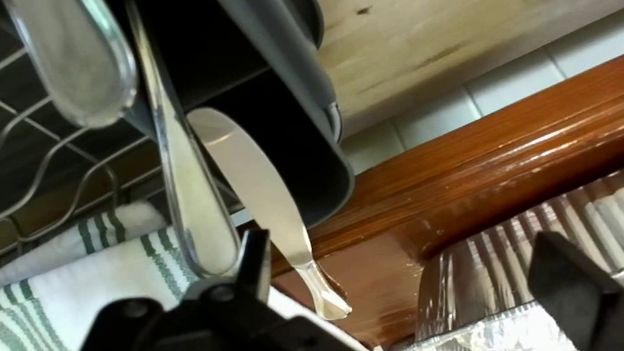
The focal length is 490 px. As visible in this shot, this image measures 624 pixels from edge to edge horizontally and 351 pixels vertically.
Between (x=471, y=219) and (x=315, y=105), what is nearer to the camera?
(x=315, y=105)

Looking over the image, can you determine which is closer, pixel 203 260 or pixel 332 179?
pixel 203 260

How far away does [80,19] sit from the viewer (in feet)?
0.346

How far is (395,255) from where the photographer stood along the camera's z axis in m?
0.317

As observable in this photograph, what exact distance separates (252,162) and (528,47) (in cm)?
32.9

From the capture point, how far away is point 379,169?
0.285 m

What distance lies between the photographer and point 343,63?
39.1 cm

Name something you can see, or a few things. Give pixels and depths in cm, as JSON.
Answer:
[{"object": "knife", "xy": [260, 183], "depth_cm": 21.3}, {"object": "white towel", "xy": [32, 326], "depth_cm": 31.2}, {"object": "red-brown counter", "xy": [542, 121], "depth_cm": 26.7}]

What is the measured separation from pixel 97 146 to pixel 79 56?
23.8 centimetres

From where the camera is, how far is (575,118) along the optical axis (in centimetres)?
26.4

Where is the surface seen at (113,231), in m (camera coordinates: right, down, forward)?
(-0.124, 0.035, 0.301)

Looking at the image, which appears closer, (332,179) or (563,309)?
(563,309)

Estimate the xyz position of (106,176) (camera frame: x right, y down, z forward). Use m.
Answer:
(-0.146, 0.001, 0.343)

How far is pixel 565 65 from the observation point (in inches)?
17.28

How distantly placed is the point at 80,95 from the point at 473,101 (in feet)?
1.354

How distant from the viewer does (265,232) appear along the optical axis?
0.150 metres

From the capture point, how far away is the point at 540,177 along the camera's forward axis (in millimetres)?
279

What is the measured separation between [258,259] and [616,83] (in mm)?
231
